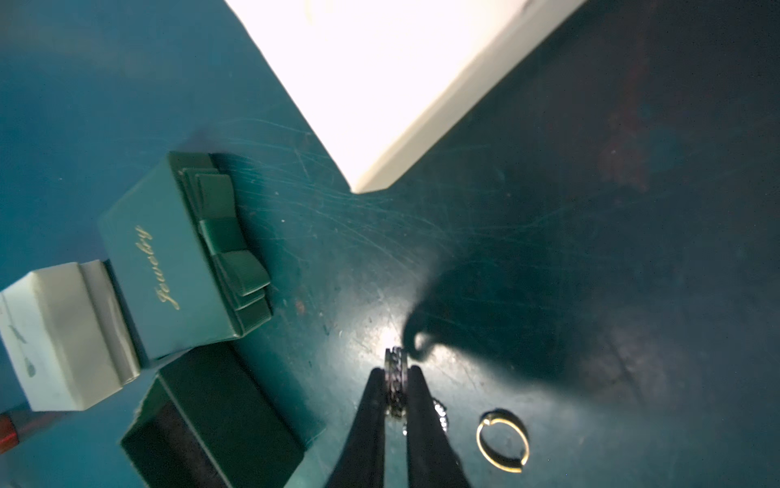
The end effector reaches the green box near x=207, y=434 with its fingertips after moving 0.089 metres to the left, 0.044 metres down and 0.012 metres forward.
